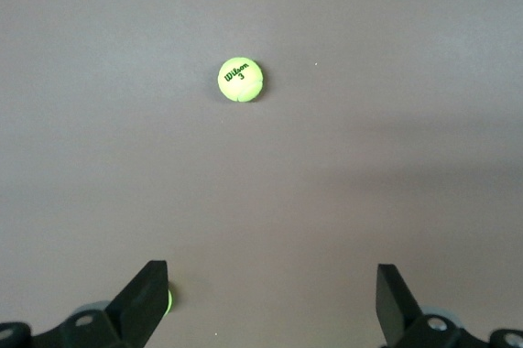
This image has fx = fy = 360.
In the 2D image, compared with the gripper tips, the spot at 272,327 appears lower.
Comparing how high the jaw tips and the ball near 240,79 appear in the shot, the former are lower.
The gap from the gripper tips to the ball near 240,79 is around 0.404 m.
